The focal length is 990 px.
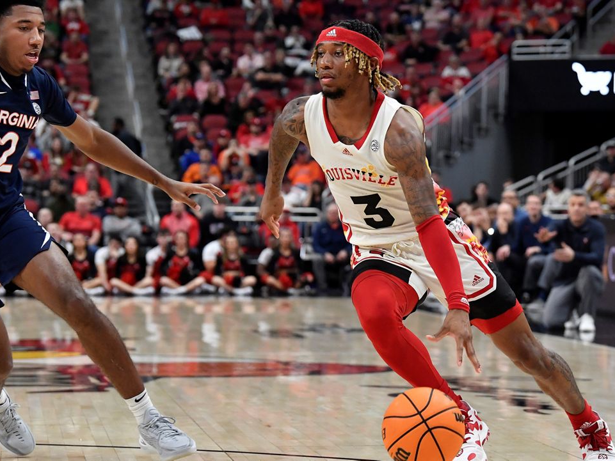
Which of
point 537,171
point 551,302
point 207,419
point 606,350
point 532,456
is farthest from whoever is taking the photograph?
point 537,171

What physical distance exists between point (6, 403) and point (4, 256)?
33.4 inches

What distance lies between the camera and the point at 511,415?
5.84m

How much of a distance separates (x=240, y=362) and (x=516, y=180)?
12690mm

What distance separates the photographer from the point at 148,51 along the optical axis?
23.3 m

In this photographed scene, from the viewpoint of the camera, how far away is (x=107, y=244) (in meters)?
15.7

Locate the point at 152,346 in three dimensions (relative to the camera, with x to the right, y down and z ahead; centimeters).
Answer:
(-140, 105, 901)

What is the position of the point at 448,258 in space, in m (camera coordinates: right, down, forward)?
(0.56, 0.11, 3.96)

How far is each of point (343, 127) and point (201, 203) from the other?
40.2ft

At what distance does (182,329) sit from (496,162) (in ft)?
34.2

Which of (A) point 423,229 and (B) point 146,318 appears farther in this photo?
(B) point 146,318

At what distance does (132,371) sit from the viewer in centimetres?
453

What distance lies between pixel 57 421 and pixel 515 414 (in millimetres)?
2655

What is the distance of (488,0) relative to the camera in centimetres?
2236

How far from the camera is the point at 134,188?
18.4 m

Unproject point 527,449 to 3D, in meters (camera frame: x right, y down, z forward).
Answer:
(1.09, 1.09, 4.93)

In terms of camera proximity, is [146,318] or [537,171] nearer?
[146,318]

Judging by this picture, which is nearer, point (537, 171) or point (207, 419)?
point (207, 419)

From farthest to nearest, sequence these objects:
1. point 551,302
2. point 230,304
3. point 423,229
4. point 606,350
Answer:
point 230,304 → point 551,302 → point 606,350 → point 423,229

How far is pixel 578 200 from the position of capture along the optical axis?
1079cm

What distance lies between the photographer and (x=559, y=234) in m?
11.1

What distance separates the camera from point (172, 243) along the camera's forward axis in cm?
1572

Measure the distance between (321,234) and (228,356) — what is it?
7.43 meters
